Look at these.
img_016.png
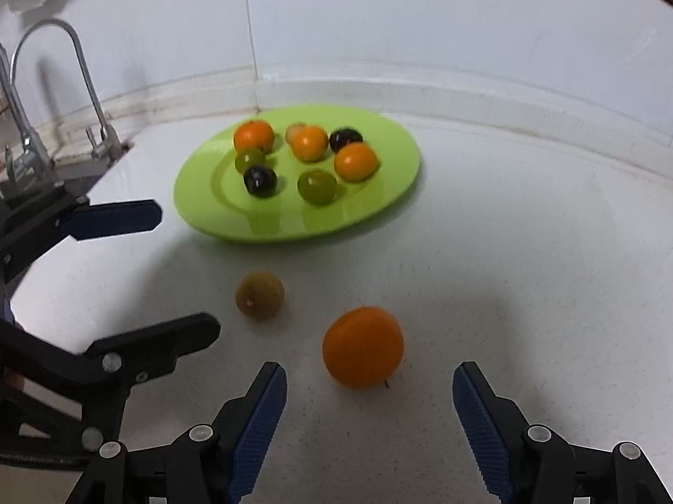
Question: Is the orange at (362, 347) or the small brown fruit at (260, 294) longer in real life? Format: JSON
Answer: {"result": "orange"}

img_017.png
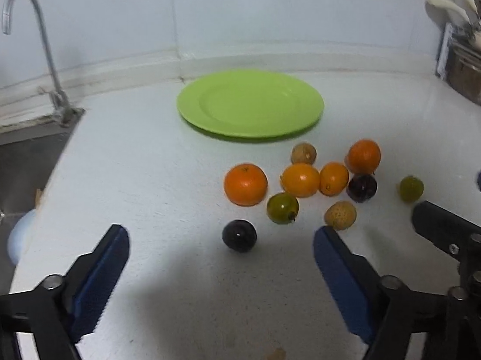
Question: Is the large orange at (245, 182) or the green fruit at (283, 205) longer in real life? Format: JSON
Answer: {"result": "large orange"}

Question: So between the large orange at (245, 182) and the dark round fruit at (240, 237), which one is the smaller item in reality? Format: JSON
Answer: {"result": "dark round fruit"}

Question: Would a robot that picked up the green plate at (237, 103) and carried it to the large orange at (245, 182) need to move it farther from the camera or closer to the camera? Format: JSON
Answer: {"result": "closer"}

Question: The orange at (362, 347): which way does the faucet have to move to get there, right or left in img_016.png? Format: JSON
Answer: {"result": "right"}

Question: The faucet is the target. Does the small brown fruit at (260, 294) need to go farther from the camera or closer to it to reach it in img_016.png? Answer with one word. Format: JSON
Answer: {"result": "farther"}

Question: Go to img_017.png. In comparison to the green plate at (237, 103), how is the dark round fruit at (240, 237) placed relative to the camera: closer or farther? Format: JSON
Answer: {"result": "closer"}

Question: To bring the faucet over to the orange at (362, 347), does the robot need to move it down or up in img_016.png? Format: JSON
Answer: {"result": "down"}

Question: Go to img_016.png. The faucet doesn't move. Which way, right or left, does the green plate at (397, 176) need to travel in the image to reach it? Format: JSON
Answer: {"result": "left"}

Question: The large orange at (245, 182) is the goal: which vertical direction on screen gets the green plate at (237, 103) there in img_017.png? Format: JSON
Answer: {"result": "down"}

